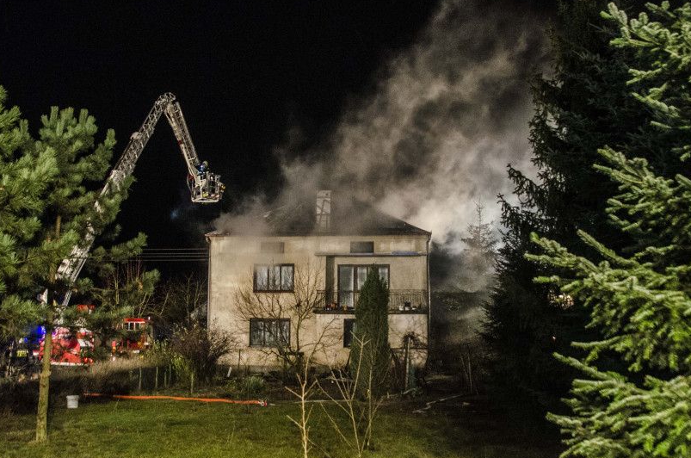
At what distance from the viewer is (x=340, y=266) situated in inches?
1032

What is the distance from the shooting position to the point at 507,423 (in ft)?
42.8

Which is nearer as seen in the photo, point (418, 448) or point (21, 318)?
point (21, 318)

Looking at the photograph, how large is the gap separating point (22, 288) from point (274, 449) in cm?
557

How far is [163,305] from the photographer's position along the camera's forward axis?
1263 inches

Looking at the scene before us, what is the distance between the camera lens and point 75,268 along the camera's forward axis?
11436 millimetres

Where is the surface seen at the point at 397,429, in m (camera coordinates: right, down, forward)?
(1.24, 4.75, 12.31)

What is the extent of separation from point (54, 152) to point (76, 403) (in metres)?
8.34

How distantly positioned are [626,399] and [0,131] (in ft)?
29.6

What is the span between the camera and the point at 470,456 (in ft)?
33.1

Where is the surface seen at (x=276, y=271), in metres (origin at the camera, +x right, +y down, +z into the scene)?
(-3.53, 2.18, 26.13)

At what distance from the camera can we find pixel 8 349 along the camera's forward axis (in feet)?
30.1

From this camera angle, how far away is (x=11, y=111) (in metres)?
7.96

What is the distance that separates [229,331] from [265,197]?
8.45m

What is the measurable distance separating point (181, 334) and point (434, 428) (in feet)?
39.7

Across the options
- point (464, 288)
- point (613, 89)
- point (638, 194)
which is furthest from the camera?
point (464, 288)

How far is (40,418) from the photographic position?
996cm

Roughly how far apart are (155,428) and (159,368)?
11.3m

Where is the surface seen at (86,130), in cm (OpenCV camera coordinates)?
(-516, -196, 1000)

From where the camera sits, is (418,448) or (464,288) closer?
(418,448)

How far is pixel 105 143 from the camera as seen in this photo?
1058 cm

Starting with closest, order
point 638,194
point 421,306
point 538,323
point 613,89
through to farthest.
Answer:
point 638,194, point 613,89, point 538,323, point 421,306

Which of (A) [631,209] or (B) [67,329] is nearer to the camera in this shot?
(A) [631,209]
